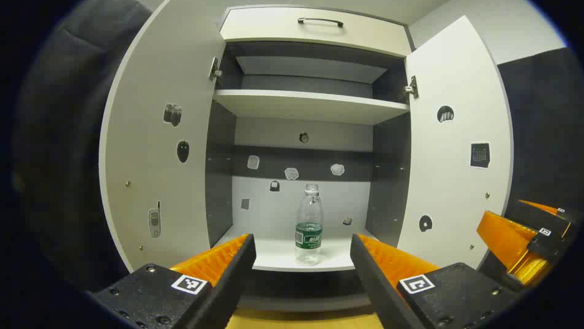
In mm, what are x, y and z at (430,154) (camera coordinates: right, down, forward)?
(268, -17, 313)

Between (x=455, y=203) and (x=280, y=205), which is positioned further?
(x=280, y=205)

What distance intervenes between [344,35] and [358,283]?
814mm

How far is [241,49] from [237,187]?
1.610ft

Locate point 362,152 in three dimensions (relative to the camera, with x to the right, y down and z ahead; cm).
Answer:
(24.1, -4.3, 64.1)

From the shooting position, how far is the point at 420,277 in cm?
6.4

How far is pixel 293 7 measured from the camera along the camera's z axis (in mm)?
344

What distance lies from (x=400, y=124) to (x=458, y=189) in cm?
28.3

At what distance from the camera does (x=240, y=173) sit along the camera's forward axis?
0.656 meters

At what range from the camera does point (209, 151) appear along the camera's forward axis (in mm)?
414

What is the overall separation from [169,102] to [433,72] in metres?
0.467

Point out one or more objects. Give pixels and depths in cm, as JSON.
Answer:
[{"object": "bottle", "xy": [309, 226], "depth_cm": 40.7}]

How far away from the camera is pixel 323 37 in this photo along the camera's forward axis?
353 mm

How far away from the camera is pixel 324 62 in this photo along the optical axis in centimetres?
47.9

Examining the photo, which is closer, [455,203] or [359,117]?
[455,203]

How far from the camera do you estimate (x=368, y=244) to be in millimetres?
128

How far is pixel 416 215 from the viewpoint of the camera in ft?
1.116

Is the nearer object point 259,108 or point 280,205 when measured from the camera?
point 259,108
